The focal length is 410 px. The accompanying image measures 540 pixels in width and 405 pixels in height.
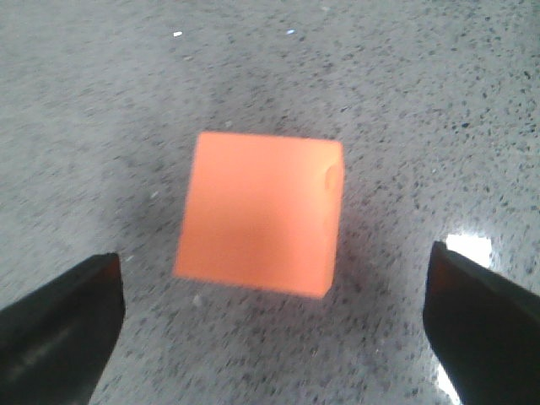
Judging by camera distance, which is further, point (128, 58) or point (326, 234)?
point (128, 58)

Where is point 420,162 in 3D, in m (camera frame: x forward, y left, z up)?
(0.216, -0.078, 0.011)

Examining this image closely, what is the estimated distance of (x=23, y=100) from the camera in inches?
10.61

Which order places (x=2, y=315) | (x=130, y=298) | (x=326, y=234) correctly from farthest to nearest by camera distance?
(x=130, y=298) → (x=326, y=234) → (x=2, y=315)

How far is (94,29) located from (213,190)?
167 millimetres

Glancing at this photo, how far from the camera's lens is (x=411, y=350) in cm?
20.1

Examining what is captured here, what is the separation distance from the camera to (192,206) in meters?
0.17

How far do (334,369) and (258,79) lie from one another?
0.530 ft

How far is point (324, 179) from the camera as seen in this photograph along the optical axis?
6.50 inches

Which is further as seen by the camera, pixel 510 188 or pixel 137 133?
pixel 137 133

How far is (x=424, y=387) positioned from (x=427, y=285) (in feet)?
0.42

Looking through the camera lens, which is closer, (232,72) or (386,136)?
(386,136)

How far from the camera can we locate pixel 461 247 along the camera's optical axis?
20.5 cm

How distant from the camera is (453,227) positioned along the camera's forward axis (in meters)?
0.21

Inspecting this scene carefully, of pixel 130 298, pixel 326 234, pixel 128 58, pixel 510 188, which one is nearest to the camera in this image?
pixel 326 234

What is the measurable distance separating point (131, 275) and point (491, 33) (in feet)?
0.78

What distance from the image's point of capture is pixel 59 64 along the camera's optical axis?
27.0 cm

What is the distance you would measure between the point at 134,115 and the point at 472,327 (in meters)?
0.22

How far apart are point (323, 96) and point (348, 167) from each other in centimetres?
4.3

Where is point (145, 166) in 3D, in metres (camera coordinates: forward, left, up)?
(0.245, 0.074, 0.010)

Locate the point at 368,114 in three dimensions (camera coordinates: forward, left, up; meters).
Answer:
(0.226, -0.053, 0.038)

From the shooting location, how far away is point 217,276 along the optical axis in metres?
0.16

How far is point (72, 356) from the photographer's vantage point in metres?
0.07
